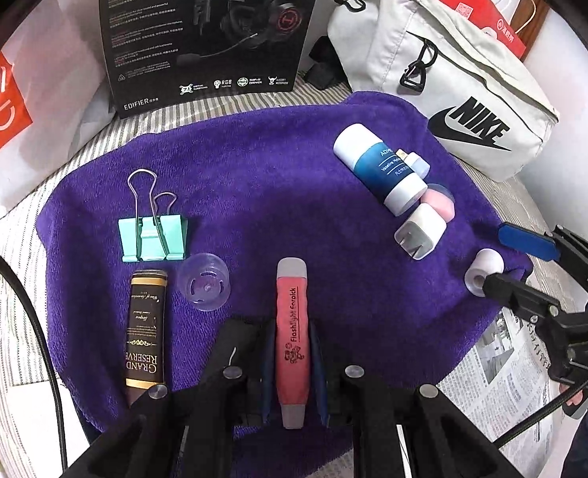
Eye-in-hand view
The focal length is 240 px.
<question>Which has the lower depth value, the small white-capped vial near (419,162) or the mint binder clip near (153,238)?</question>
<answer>The mint binder clip.</answer>
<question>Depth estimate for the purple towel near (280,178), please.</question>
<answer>Approx. 177 millimetres.</answer>
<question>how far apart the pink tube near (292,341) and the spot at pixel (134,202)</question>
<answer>Approx. 136 millimetres.</answer>
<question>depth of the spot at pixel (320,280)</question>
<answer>Approx. 143 millimetres.</answer>
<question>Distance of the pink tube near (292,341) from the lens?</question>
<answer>Approx. 106 millimetres.</answer>
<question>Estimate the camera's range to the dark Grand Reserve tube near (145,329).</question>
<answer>Approx. 101 millimetres.</answer>
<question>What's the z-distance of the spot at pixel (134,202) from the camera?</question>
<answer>Approx. 140 millimetres.</answer>
